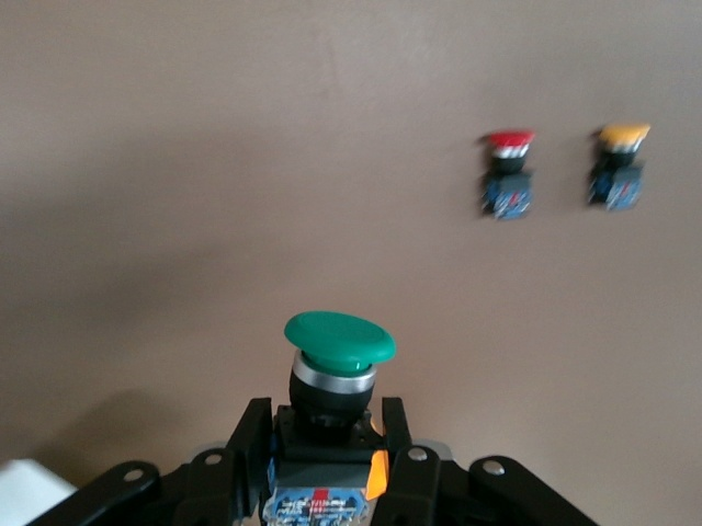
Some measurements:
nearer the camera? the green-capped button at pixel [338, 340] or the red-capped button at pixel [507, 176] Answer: the green-capped button
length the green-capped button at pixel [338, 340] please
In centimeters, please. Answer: approx. 3.5 centimeters
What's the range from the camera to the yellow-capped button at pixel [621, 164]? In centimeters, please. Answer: approx. 41.2 centimeters
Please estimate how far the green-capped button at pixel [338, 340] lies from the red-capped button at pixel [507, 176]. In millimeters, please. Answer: approx. 311 millimeters
